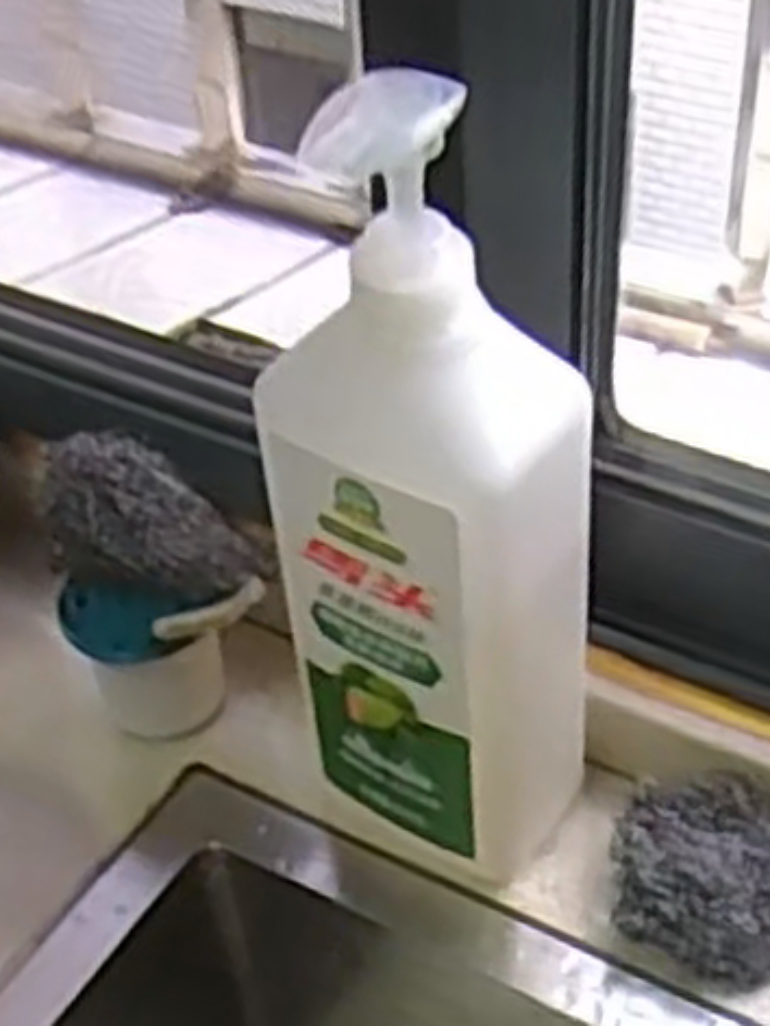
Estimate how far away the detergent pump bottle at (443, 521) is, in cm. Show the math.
Opposite edges: (428, 71), (428, 855)
Real span ≈ 25.4 cm
Span in pixels = 855 − 71 = 784 px
Focal length ≈ 1560 px
Distance = focal length × real span ÷ span in pixels = 1560 × 25.4 ÷ 784 = 50.5 cm
